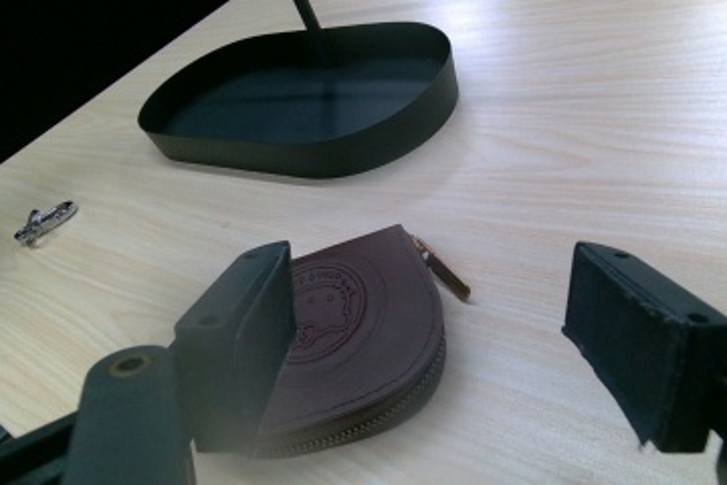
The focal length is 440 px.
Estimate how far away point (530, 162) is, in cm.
24.5
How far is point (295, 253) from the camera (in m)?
0.249
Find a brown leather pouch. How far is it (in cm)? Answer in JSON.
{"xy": [360, 378], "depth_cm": 15.6}
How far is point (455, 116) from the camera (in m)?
0.296
